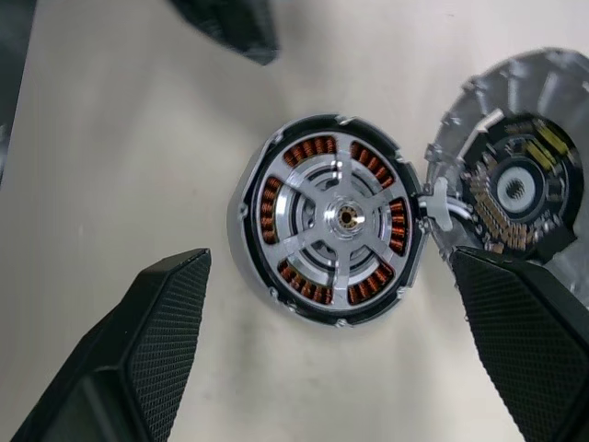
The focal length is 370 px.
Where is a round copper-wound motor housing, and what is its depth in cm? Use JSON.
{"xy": [332, 234], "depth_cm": 16.5}
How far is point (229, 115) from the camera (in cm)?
17.2
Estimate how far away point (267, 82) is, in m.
0.181
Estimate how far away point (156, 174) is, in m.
0.158
